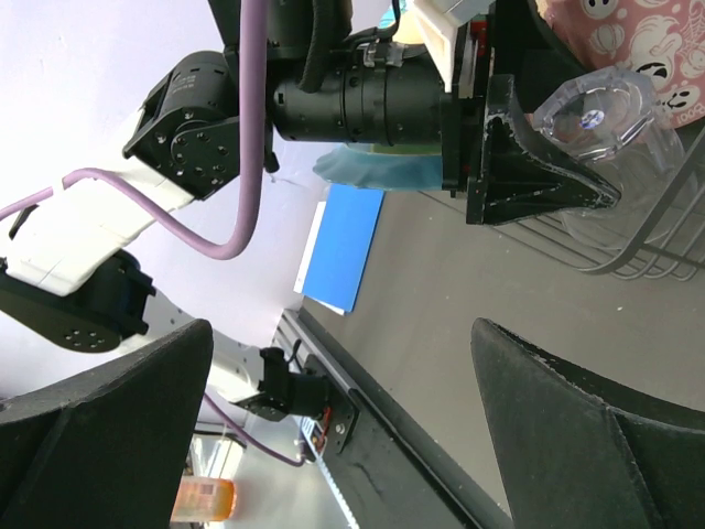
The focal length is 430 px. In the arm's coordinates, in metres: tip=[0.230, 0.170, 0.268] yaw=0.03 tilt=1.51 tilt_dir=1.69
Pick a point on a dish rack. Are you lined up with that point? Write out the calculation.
Dish rack: pixel (674, 256)
Where the gripper would land if it went straight down: (696, 425)
Error right in the picture ≈ 0.035 m (as if seen from straight overhead; perspective puts the point's pixel left of the landing spot)
Error up in the picture ≈ 0.101 m
Picture right, in the arm's axes = (cos(yaw), sin(yaw)) = (cos(0.03), sin(0.03)) = (1.000, 0.030)
Picture up, in the arm's axes = (-sin(yaw), cos(yaw)) = (-0.030, 1.000)
Move = error right × picture right + error up × picture up = 0.035 × (1.000, 0.030) + 0.101 × (-0.030, 1.000) = (0.032, 0.102) m
New position = tip + move = (0.230, 0.170) + (0.032, 0.102) = (0.262, 0.272) m
Distance to move = √(0.032² + 0.102²) = 0.107 m
Lined up (within 0.02 m)? 0.107 ≥ 0.02, so no
